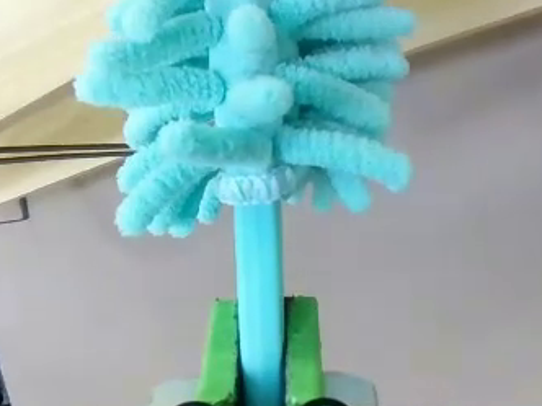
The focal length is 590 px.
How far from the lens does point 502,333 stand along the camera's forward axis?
0.497m

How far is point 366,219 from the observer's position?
55.0cm

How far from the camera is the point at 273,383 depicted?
4.75 inches

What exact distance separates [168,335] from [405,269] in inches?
12.18

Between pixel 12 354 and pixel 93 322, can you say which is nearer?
pixel 93 322

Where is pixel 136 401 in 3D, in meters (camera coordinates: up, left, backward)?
(-0.265, 0.176, -0.740)

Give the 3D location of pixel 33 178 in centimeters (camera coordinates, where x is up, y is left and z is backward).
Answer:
(2.3, 23.3, -54.9)

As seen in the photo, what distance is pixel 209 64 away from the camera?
0.108m

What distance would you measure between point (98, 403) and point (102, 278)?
194 millimetres

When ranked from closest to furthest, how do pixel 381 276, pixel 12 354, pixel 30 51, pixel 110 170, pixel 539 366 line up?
pixel 30 51, pixel 539 366, pixel 381 276, pixel 110 170, pixel 12 354

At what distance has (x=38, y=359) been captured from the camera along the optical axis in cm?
84.4

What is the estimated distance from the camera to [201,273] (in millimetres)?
659

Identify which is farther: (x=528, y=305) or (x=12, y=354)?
(x=12, y=354)

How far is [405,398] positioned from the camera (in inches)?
21.73

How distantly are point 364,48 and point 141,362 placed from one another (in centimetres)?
67.9

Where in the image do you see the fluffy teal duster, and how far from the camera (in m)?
(245, 20), 0.100 m

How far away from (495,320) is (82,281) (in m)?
0.525

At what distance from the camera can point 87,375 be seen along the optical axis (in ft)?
2.582
